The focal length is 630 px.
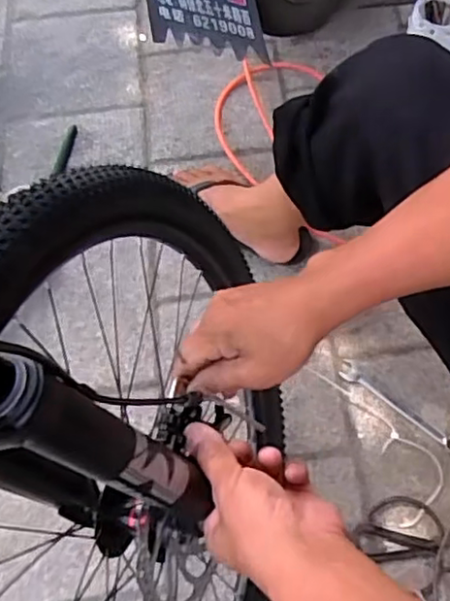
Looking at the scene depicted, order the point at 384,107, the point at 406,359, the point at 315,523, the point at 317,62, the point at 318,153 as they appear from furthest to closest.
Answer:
the point at 317,62 > the point at 406,359 > the point at 318,153 > the point at 384,107 > the point at 315,523

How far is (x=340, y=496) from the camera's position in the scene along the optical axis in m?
0.85

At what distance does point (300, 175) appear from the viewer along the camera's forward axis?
67.7 centimetres

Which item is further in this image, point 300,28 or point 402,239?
point 300,28

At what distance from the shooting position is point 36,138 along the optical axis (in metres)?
1.09

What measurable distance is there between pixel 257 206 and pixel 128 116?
35.4 centimetres

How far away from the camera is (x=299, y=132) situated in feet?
2.19

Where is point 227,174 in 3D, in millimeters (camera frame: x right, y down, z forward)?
(4, -202, 997)

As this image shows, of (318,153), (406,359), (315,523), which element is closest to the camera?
(315,523)

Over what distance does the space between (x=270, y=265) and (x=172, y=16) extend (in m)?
0.42

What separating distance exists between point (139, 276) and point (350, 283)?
0.57 meters

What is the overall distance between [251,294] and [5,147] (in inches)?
28.86

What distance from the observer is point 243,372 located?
0.51 meters

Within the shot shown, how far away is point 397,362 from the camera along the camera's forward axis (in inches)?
35.35

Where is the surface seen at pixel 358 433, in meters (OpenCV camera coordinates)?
(0.183, 0.178, 0.873)

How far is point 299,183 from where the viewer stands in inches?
26.79

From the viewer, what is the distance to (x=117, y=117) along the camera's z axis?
1088mm

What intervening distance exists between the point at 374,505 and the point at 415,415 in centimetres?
12.9

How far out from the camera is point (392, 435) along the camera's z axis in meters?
0.86

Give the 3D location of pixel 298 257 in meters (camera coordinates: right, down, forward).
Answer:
(0.115, -0.068, 0.978)

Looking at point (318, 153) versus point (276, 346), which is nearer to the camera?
point (276, 346)

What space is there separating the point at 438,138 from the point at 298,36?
0.69m
